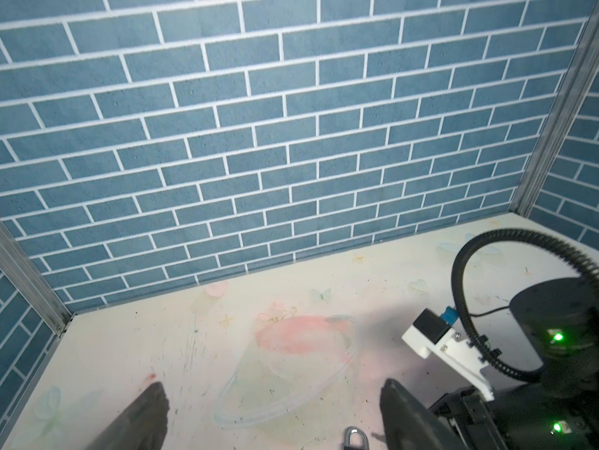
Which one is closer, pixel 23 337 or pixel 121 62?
pixel 121 62

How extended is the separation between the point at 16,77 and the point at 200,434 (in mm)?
554

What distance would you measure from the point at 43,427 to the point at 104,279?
27.1 cm

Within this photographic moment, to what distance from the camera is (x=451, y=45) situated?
0.533 meters

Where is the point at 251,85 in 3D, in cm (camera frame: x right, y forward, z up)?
(-8.8, 45.1, 22.4)

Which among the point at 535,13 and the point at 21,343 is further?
the point at 535,13

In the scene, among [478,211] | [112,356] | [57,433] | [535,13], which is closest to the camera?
[57,433]

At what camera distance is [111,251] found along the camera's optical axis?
49.7cm

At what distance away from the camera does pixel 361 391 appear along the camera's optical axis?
35.8 centimetres

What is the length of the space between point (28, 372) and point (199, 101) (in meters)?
0.586

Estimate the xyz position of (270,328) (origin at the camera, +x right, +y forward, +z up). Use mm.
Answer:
(-55, 453, -181)

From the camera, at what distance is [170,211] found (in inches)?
19.71

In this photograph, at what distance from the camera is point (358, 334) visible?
1.434 feet

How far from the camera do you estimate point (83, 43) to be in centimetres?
35.8

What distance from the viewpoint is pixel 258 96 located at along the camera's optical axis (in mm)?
462

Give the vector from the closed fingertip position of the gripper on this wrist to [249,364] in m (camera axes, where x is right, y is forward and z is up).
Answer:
(-0.072, 0.306, -0.158)

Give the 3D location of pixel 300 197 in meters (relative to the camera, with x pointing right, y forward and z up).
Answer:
(-0.003, 0.574, 0.055)

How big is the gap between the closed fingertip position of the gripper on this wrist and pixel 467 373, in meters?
0.264

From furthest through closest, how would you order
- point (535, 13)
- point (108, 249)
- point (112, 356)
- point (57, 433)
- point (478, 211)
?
1. point (478, 211)
2. point (535, 13)
3. point (108, 249)
4. point (112, 356)
5. point (57, 433)

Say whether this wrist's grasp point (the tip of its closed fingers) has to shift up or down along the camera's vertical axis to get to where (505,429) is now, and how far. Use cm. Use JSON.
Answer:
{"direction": "down", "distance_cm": 11.1}

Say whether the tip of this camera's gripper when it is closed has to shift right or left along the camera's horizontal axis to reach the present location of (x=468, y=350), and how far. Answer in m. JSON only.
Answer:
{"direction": "right", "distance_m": 0.192}

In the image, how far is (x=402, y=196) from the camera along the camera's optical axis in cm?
65.9

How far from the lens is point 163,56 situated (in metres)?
0.394

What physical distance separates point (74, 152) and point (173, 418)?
0.440 m

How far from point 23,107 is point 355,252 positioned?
2.191 feet

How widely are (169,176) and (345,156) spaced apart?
1.193 ft

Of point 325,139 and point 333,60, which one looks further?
point 325,139
